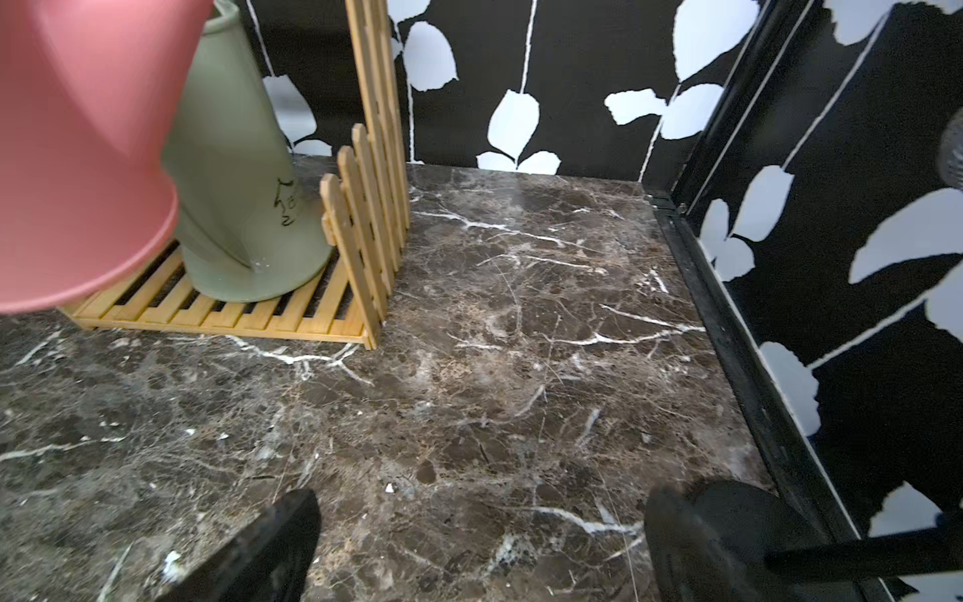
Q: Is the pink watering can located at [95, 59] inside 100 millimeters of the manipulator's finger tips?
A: No
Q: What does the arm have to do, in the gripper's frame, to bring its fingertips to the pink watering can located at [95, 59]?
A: 137 millimeters to the left / 109 millimeters up / 81 millimeters forward
